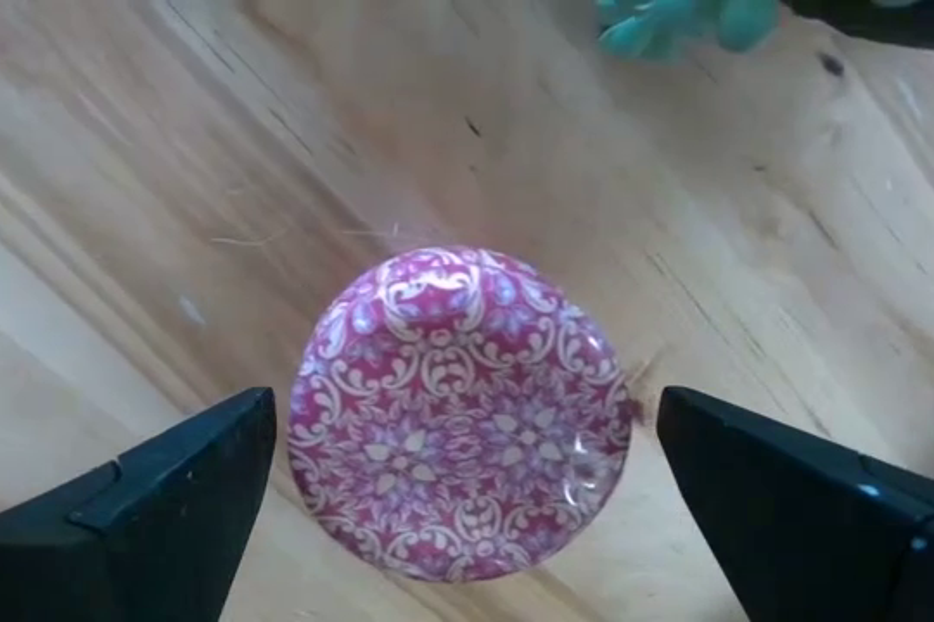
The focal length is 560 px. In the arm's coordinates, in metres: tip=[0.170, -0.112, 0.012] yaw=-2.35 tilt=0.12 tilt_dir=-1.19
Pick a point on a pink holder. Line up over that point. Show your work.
Pink holder: at (457, 406)
Going straight down, the gripper lands at: (480, 405)
Gap right in the image: about -0.006 m
Gap up in the image: about 0.004 m
Image right, in the arm's axes = (cos(yaw), sin(yaw)) = (cos(-2.35), sin(-2.35)) = (-0.703, -0.711)
Image up, in the arm's axes = (-sin(yaw), cos(yaw)) = (0.711, -0.703)
Move = gap right * image right + gap up * image up = -0.006 * (-0.703, -0.711) + 0.004 * (0.711, -0.703) = (0.007, 0.001) m
Target = tip + move = (0.170, -0.112) + (0.007, 0.001) = (0.177, -0.111) m
Length of the move = sqrt(0.007^2 + 0.001^2) = 0.007 m
Lined up before moving (within 0.02 m)? 0.007 < 0.02, so yes
